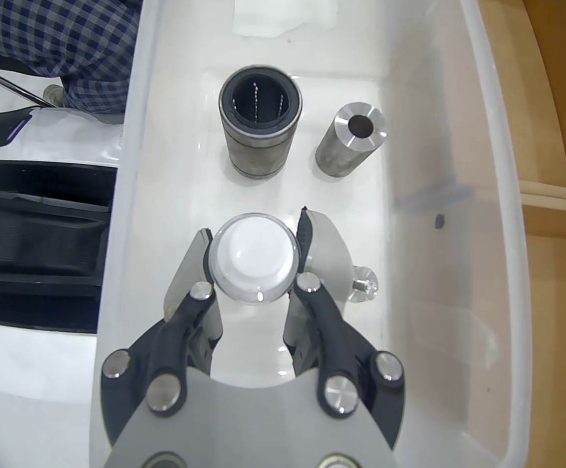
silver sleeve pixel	[350, 139]
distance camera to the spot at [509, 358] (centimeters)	11.3
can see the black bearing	yes
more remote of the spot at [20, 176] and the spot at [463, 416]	spot at [20, 176]
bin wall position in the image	[488, 226]
